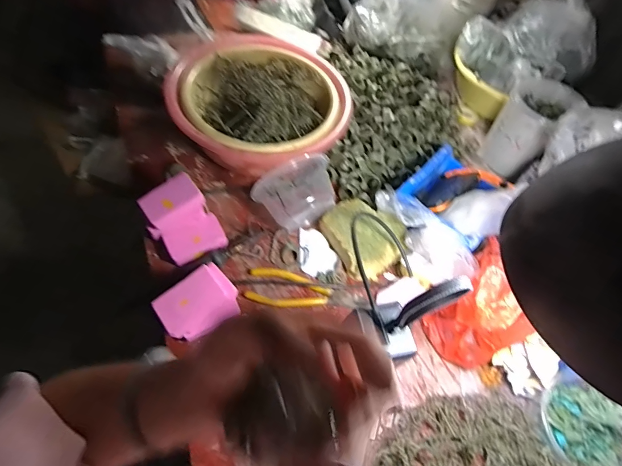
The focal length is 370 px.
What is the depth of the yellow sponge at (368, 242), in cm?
51.5
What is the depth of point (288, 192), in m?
0.471
